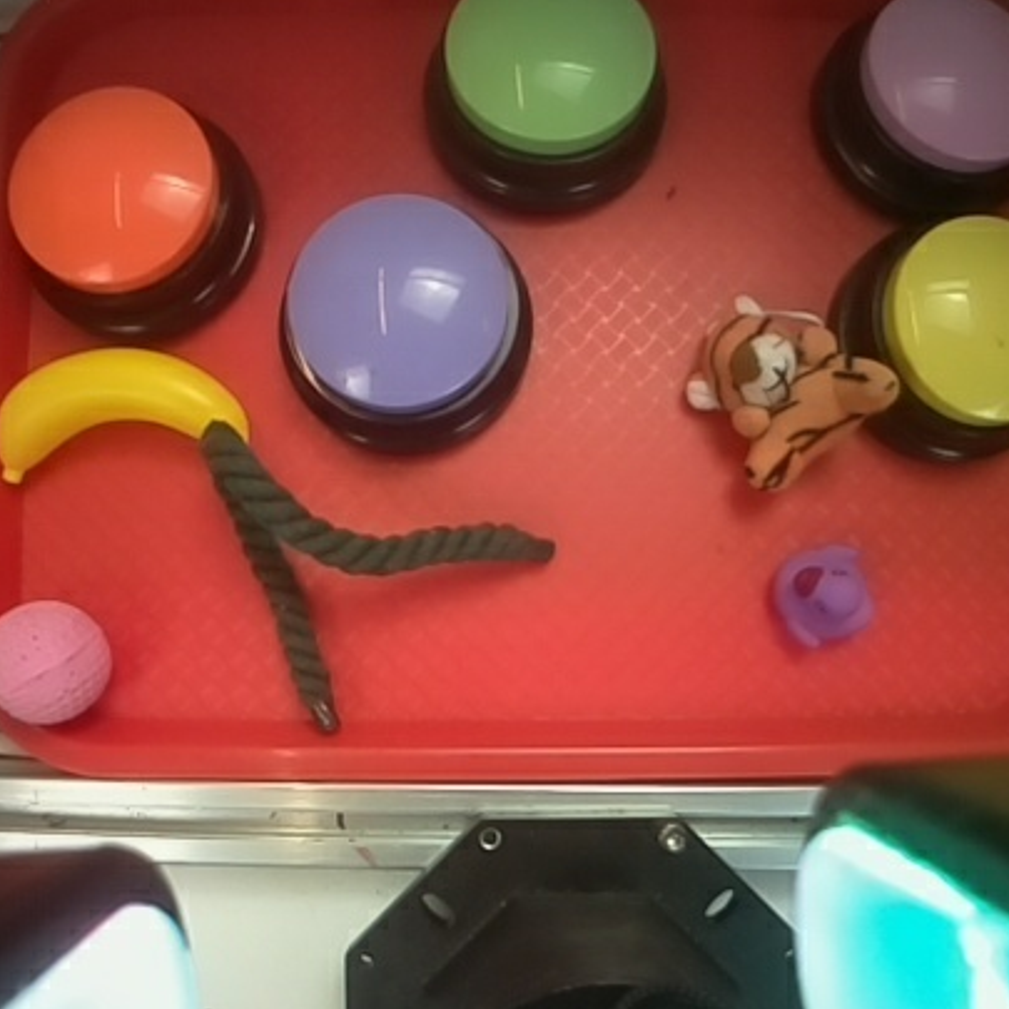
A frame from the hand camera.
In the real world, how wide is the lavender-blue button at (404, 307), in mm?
76 mm
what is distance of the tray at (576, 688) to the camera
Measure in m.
0.291 m
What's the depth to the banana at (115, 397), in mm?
275 mm
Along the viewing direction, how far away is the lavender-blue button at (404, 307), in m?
0.259 m
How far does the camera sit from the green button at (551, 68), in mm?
269 mm
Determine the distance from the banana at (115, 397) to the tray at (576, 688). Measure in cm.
18.7 cm
